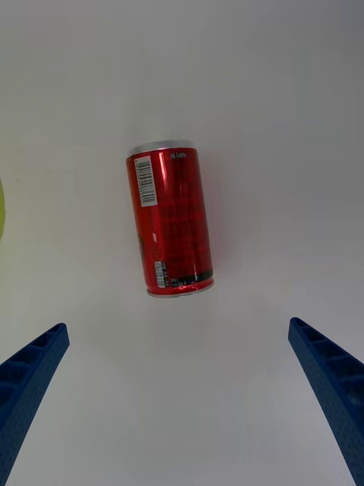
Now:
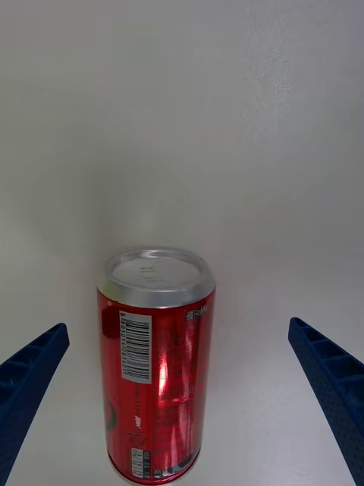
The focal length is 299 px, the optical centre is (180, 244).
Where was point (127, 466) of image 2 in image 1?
[154, 282]
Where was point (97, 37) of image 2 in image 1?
[119, 43]
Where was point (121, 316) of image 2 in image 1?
[135, 162]
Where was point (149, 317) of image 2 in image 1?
[149, 156]
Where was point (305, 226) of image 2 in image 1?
[256, 110]
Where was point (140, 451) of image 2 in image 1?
[159, 262]
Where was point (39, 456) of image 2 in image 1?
[112, 345]
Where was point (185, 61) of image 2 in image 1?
[164, 39]
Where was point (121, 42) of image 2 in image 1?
[130, 41]
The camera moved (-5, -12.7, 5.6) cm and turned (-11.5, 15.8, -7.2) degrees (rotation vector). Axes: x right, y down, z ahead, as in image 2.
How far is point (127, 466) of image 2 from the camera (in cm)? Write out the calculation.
Match in image 1: (154, 282)
Lens distortion: small
With the camera's turn undone = (154, 282) rotated by (11.5, -15.8, 7.2) degrees = (66, 213)
Disparity in y = 213 - 466 = -253 px
Pixels from centre = 213 - 244 = -31 px
Depth = (focal length * move down - pixels from centre * move ahead) / disparity = (299 * (-12.7) - (-31) * 5.6) / (-253) = (-3797.3 - (-173.6)) / (-253) = -3623.7 / (-253) = 14.3 cm
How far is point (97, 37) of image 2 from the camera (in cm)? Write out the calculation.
Match in image 1: (119, 43)
Lens distortion: small
With the camera's turn undone = (119, 43) rotated by (11.5, -15.8, 7.2) degrees = (43, -103)
Disparity in y = -103 - 37 = -140 px
Pixels from centre = -103 - 244 = -347 px
Depth = (focal length * move down - pixels from centre * move ahead) / disparity = (299 * (-12.7) - (-347) * 5.6) / (-140) = (-3797.3 - (-1943.2)) / (-140) = -1854.1 / (-140) = 13.2 cm
